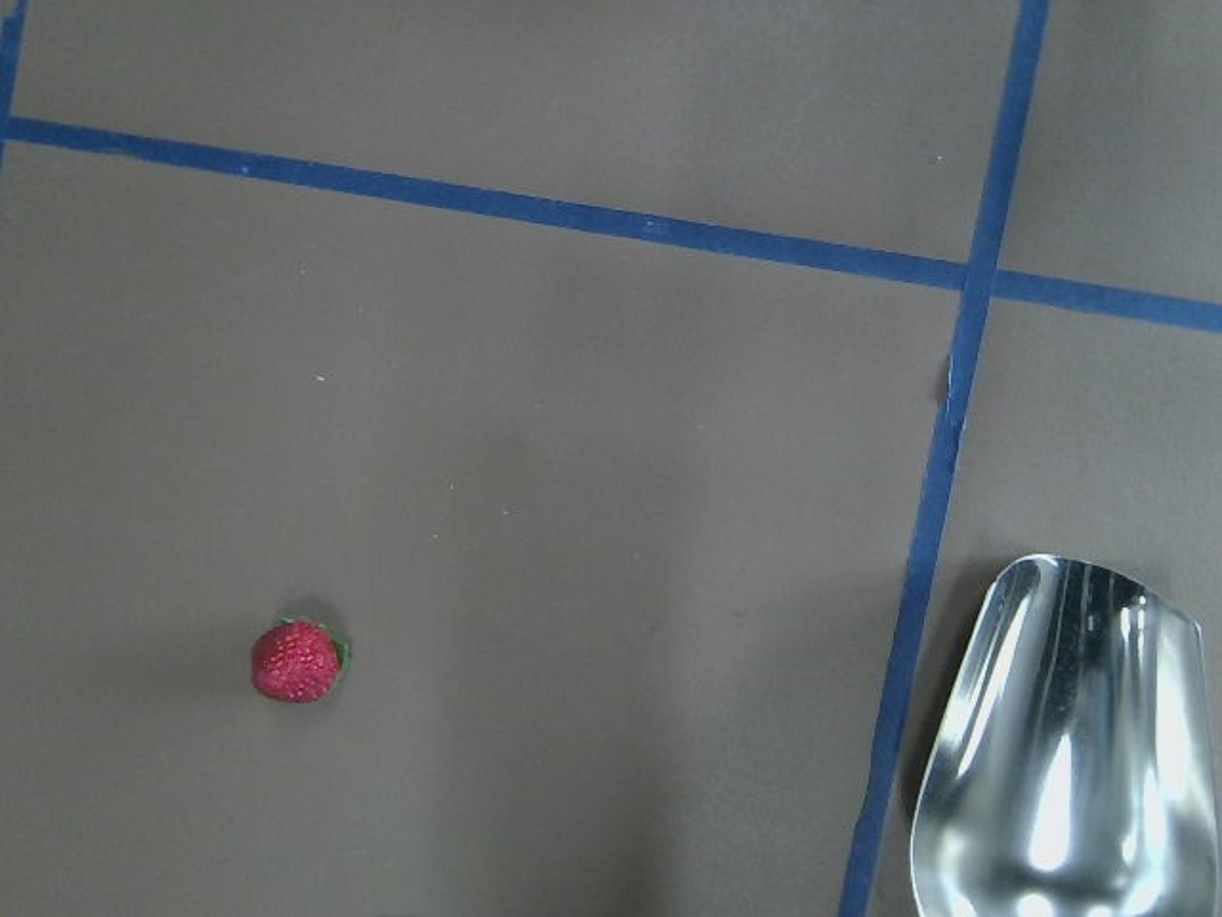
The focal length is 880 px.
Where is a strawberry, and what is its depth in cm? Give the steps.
Position in the image: (298, 660)
Endpoints: (252, 661), (346, 661)
Span in pixels = 346 - 252 = 94 px
Actual span ~ 3.3 cm
Distance from the camera = focal length * actual span / span in pixels = 880 * 3.3 / 94 = 30.9 cm
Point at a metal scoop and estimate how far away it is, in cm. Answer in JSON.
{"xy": [1066, 791], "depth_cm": 30.2}
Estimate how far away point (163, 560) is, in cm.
35.7
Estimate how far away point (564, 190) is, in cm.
33.5
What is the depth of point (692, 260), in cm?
33.0
